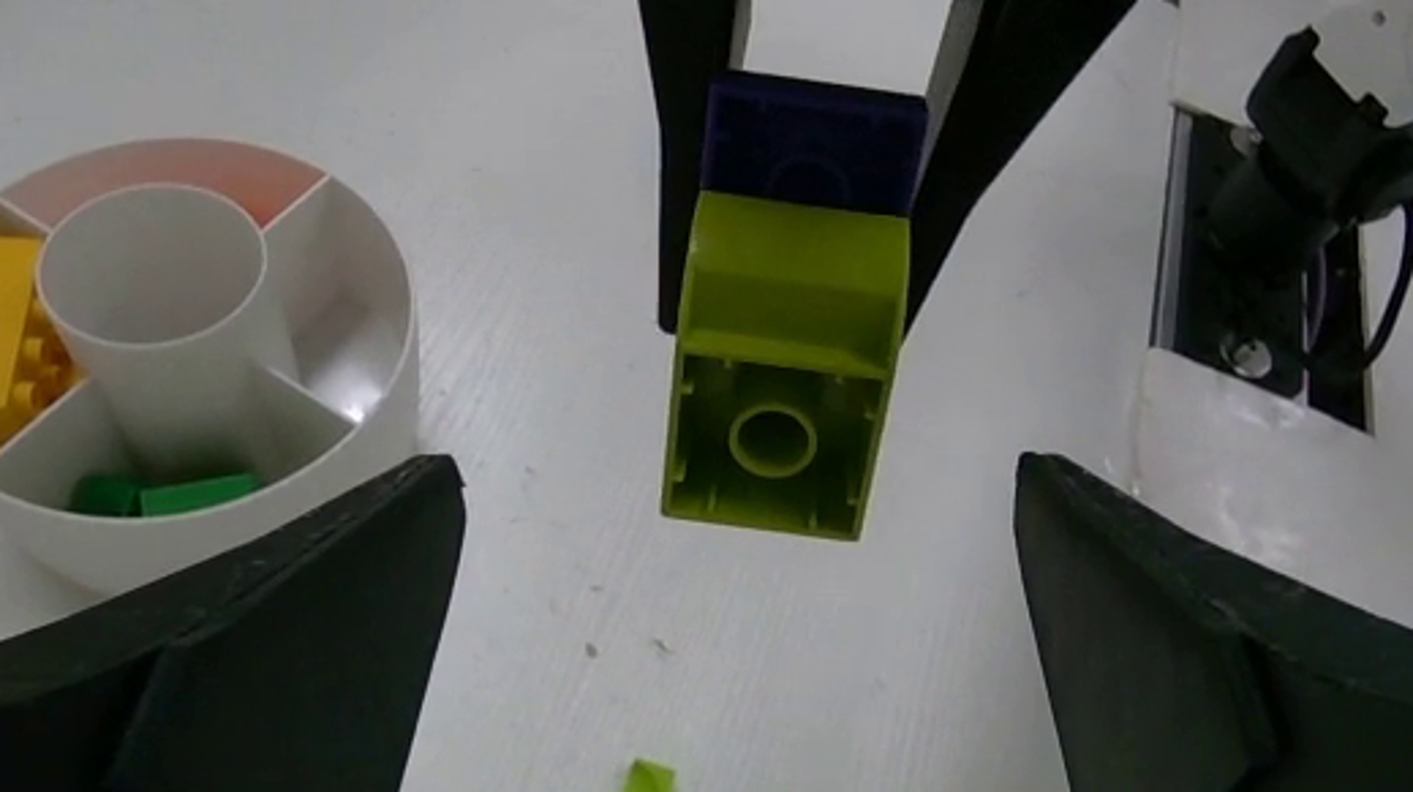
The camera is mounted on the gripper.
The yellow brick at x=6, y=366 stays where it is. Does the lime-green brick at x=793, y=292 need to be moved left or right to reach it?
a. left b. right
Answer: a
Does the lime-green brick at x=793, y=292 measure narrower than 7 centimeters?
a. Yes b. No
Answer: a
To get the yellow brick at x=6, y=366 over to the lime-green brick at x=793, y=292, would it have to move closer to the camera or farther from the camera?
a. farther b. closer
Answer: b
